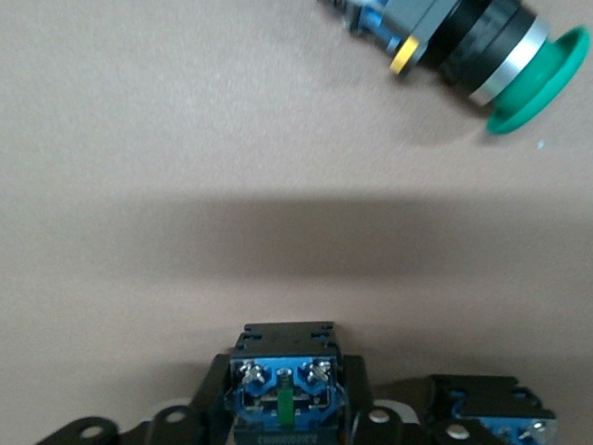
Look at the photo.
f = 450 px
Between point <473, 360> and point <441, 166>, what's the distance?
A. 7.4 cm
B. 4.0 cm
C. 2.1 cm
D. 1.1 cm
A
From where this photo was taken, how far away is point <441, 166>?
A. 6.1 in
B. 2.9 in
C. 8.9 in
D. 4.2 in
A
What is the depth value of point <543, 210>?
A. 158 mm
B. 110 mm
A
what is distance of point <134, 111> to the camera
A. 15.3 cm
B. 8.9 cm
A
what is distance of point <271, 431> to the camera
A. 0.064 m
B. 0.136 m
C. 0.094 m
B
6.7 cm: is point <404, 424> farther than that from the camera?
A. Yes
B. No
A
